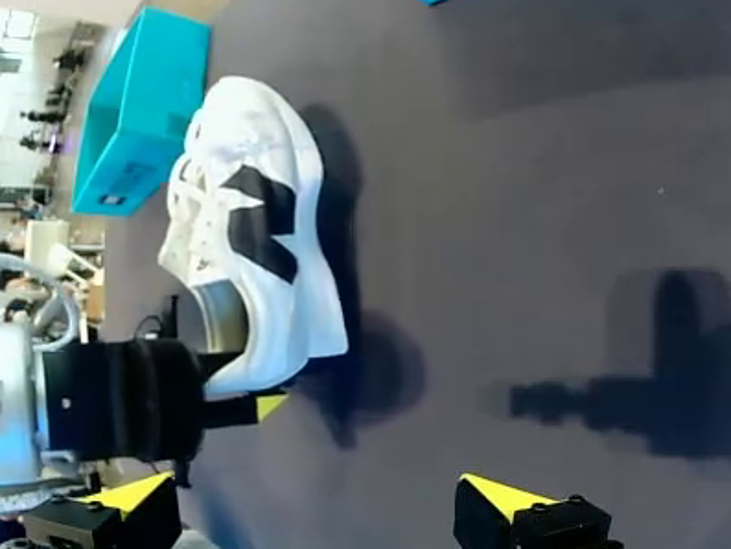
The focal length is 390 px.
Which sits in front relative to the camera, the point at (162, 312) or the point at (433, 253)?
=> Going with the point at (433, 253).
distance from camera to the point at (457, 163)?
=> About 294 mm from the camera.
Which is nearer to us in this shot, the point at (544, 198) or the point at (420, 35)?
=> The point at (544, 198), it seems.
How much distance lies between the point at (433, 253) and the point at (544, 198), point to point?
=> I'd say 97 mm.
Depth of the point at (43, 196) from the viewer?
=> About 5868 mm.
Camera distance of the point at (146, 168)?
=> About 565 mm.
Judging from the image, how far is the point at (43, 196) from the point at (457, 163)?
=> Close to 8809 mm.
